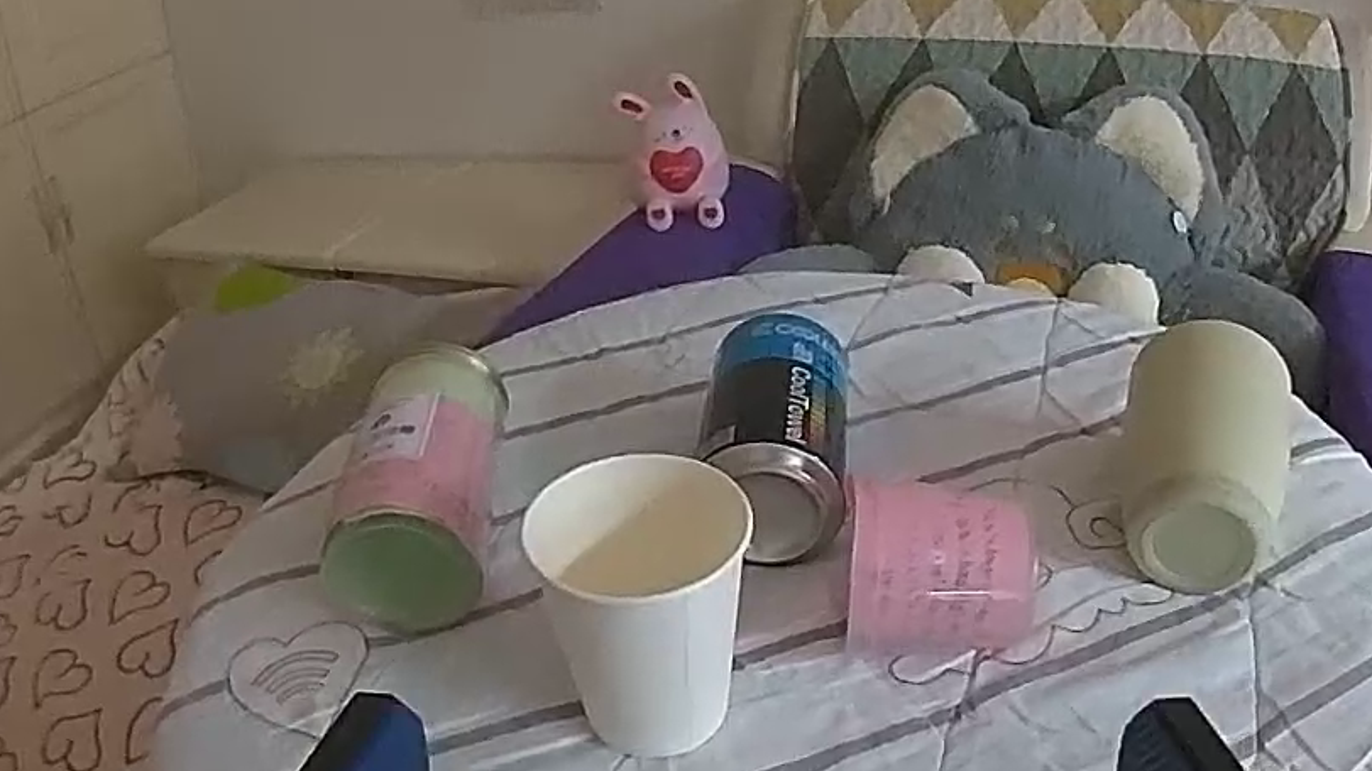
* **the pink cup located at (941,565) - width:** 6.4cm.
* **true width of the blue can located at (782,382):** 5.8cm.
